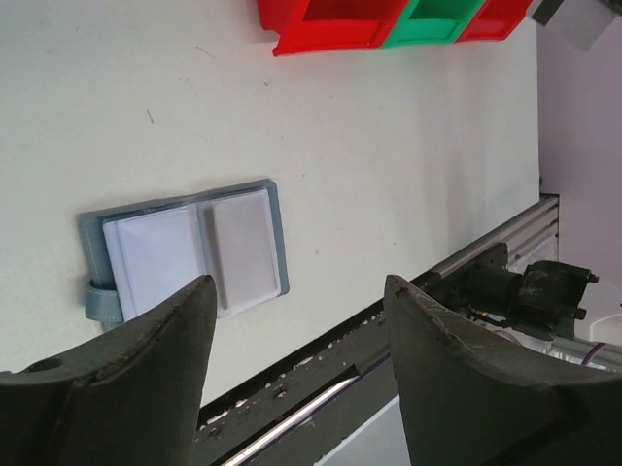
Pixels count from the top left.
how far away is the surface at x=485, y=236 from the camera in this shot
(Unit: centimetres)
Its depth is about 62.2 cm.
Tell me the distance from the viewpoint to the surface at x=177, y=238. (Unit: centimetres)
Close to 30.5 cm.
Estimate how far the surface at x=168, y=344 lies from the surface at x=131, y=87 in the physical scene. (Unit: centimetres)
I get 24.4 cm.
